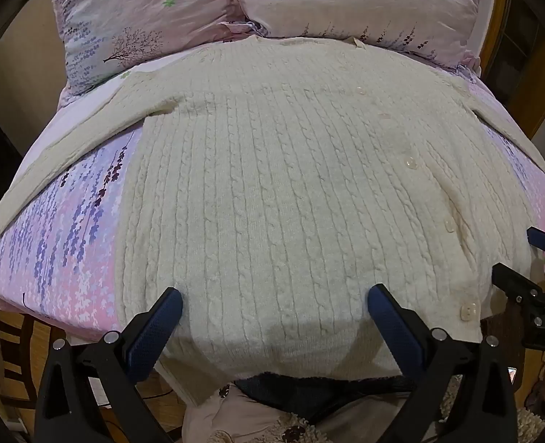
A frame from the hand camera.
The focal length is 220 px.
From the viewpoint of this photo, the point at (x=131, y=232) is 12 cm away.
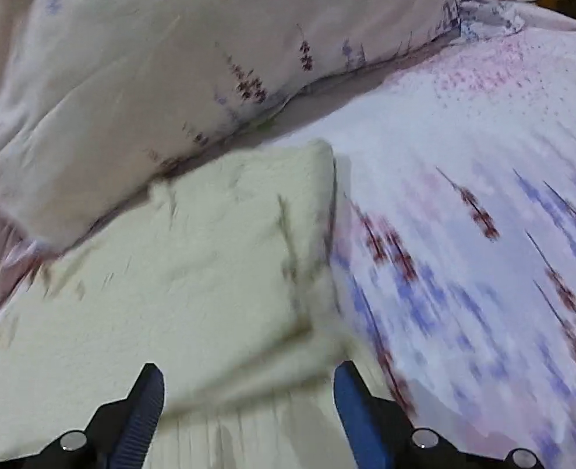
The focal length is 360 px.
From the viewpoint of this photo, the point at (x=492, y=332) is 13 cm away.
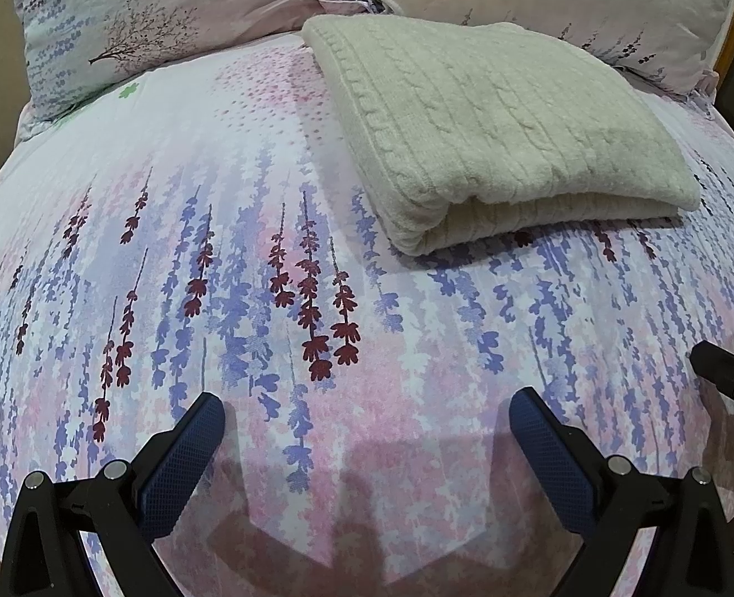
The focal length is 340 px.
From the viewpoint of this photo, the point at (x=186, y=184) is 17 cm away.
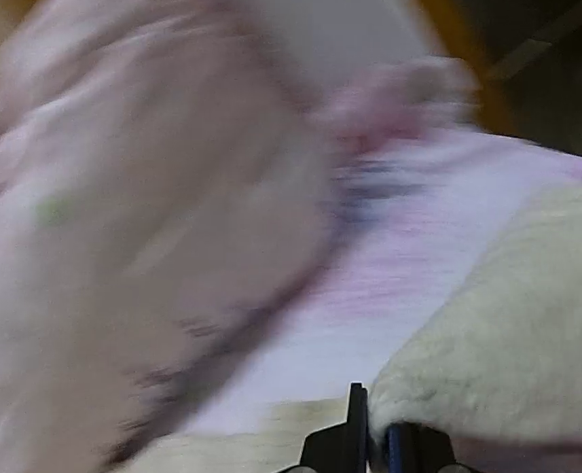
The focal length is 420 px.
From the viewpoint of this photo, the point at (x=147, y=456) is 31 cm away.
